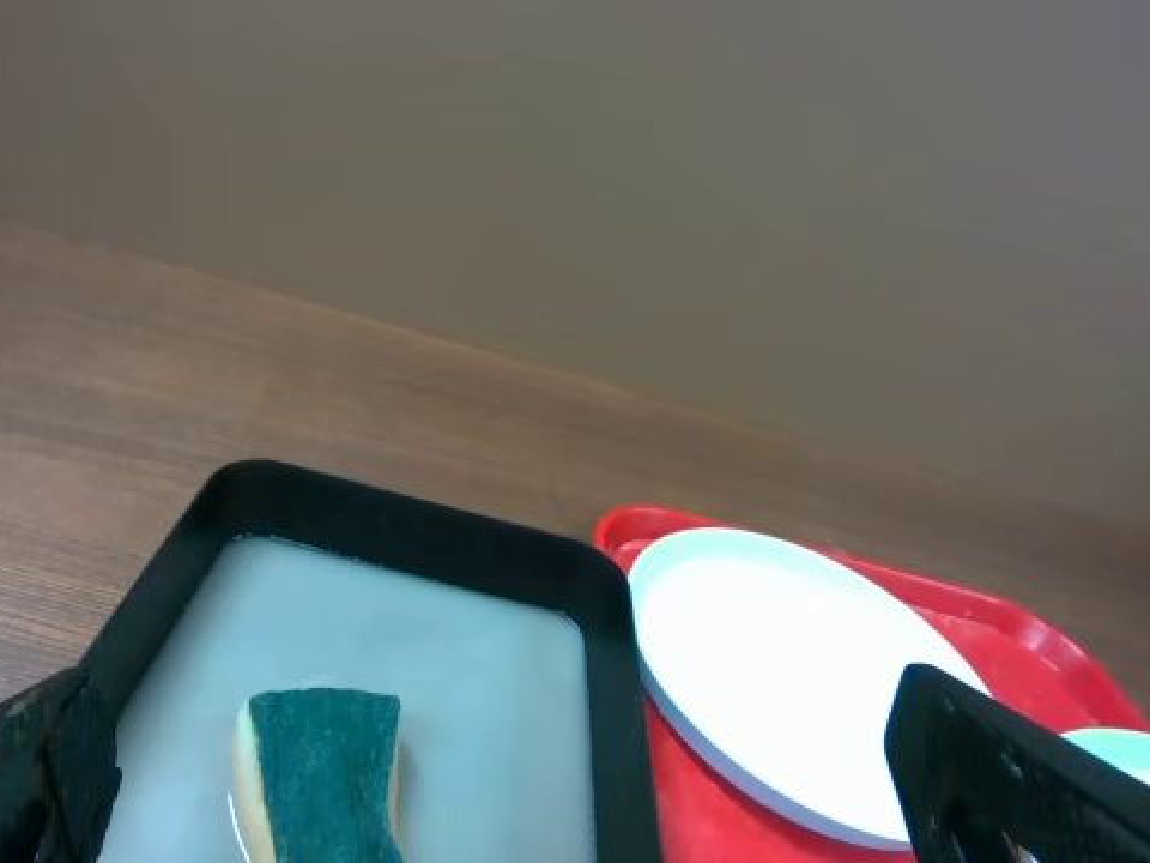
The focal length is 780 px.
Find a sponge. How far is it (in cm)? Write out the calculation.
Location: (317, 734)
Edges: (233, 775), (396, 775)
Apparent size = 396 - 233 = 163 px
Real size ≈ 5.0 cm
Distance = focal length * real size / apparent size = 780 * 5.0 / 163 = 23.9 cm
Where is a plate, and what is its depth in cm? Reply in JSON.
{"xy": [779, 643], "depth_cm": 39.4}
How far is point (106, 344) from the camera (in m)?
0.476
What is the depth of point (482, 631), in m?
0.346
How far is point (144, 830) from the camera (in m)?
0.234
